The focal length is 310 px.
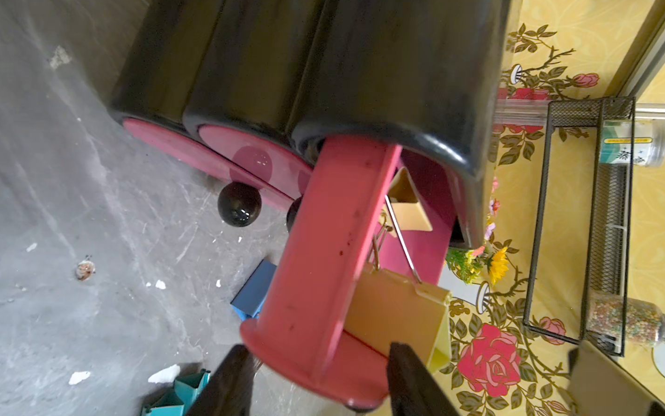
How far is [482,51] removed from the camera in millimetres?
95

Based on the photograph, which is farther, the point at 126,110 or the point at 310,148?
the point at 126,110

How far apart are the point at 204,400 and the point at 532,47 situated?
30.65 inches

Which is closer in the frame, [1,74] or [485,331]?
[1,74]

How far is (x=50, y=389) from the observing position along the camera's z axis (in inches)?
6.52

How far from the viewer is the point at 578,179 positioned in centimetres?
71.4

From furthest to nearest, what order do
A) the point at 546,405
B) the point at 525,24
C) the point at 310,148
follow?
the point at 546,405
the point at 525,24
the point at 310,148

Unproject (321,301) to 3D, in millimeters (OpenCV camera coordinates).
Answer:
(-3, 25, 91)

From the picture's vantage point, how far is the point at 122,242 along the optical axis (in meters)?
0.185

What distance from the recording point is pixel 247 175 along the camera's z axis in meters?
0.186

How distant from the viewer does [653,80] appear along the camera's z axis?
61.9cm

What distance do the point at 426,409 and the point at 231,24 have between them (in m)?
0.135

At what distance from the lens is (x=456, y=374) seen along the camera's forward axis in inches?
27.78

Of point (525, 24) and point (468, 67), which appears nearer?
point (468, 67)

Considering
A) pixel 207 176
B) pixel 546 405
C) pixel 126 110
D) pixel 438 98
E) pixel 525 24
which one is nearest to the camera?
pixel 438 98

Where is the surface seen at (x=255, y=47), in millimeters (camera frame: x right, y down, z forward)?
(-30, -57, 114)

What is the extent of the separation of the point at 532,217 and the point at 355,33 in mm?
776

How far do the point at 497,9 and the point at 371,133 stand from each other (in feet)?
0.194

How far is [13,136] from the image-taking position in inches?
5.15

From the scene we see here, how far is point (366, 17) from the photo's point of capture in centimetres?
9.4

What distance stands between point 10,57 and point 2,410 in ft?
0.514

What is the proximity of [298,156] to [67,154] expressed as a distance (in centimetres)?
12.5

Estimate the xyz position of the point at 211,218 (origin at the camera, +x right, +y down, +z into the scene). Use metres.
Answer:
(-0.096, 0.007, 0.244)
